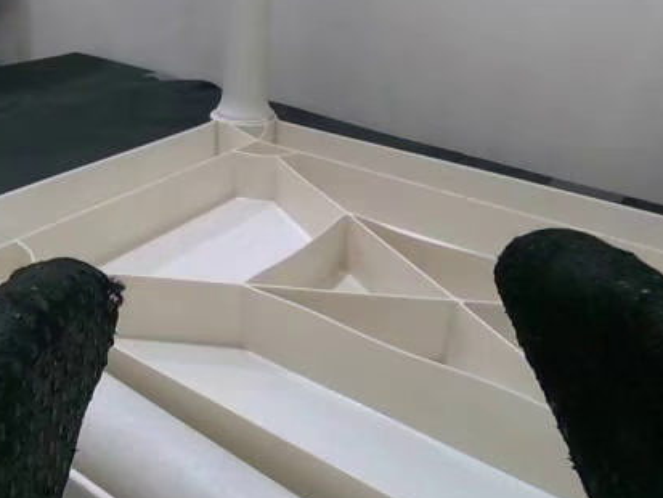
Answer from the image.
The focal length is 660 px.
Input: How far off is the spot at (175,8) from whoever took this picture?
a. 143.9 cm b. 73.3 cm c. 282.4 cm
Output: b
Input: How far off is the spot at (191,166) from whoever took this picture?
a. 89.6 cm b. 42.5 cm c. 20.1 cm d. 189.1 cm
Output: b
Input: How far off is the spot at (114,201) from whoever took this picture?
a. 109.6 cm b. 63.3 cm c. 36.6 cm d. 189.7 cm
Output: c
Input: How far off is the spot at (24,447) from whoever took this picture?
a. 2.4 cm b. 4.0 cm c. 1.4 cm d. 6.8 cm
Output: d
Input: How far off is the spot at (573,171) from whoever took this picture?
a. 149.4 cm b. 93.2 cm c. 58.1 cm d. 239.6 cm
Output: c
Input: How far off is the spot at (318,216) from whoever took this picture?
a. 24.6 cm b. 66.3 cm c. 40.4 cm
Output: c
